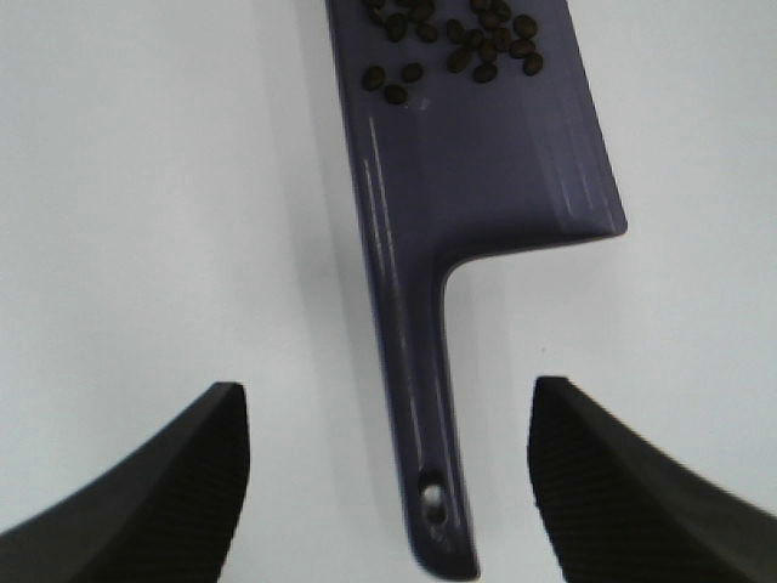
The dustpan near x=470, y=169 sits 17.5 cm from the gripper's fingertips.
